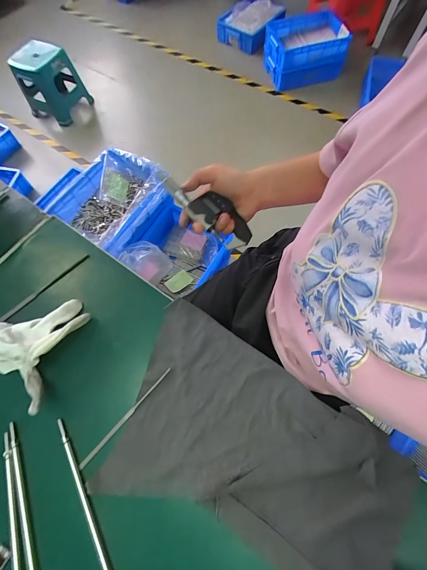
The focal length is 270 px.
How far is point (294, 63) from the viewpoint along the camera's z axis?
4.276 feet

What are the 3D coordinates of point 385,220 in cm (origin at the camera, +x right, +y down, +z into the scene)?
(12.7, -4.7, 19.7)

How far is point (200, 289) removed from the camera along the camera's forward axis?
58.7 centimetres

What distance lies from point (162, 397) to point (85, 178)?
35.86 inches

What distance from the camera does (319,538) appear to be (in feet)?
0.86

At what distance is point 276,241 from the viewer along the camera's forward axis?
534 mm

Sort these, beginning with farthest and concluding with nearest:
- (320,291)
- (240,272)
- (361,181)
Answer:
(240,272)
(320,291)
(361,181)

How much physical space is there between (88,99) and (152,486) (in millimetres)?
1632

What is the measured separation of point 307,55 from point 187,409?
1.64m

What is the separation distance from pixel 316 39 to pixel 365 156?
1.54m

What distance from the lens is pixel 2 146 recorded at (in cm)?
124.1

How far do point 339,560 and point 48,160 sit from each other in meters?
1.75

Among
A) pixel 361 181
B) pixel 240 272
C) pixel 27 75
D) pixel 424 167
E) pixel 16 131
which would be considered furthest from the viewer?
pixel 16 131

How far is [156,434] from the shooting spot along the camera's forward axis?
303mm

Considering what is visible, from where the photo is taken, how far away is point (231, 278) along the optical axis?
21.48 inches

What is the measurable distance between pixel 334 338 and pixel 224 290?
0.31 metres

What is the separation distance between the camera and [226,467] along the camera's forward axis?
0.939 ft

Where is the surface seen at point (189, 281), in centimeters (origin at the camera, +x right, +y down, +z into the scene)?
(-9.1, -1.1, 99.7)

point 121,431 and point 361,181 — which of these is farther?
point 121,431

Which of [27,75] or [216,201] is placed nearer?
[216,201]

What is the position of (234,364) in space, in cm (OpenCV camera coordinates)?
(2.5, 9.6, 32.7)

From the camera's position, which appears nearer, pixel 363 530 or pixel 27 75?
pixel 363 530

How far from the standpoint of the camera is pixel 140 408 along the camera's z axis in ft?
1.03
